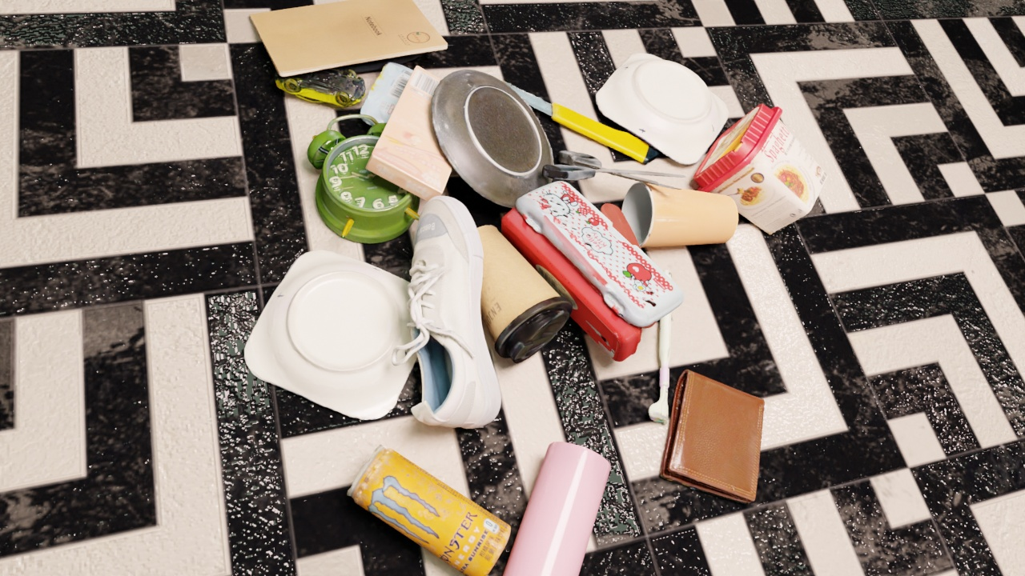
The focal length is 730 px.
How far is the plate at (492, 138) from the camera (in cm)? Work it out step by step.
Edges: (447, 74), (529, 192)
Physical span ≈ 16.5 cm
Span in the image = √((529 − 447)² + (192 − 74)²) = 144 px
Distance = focal length × physical span / span in the image = 730 × 16.5 / 144 = 83.6 cm
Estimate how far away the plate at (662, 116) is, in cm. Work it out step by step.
Edges: (614, 71), (716, 137)
Physical span ≈ 16.3 cm
Span in the image = √((716 − 614)² + (137 − 71)²) = 121 px
Distance = focal length × physical span / span in the image = 730 × 16.3 / 121 = 98.3 cm
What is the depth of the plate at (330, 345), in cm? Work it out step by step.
Edges: (267, 301), (413, 364)
Physical span ≈ 16.2 cm
Span in the image = √((413 − 267)² + (364 − 301)²) = 159 px
Distance = focal length × physical span / span in the image = 730 × 16.2 / 159 = 74.4 cm
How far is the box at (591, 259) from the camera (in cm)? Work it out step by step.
Edges: (520, 196), (650, 326)
Physical span ≈ 19.7 cm
Span in the image = √((650 − 520)² + (326 − 196)²) = 184 px
Distance = focal length × physical span / span in the image = 730 × 19.7 / 184 = 78.2 cm
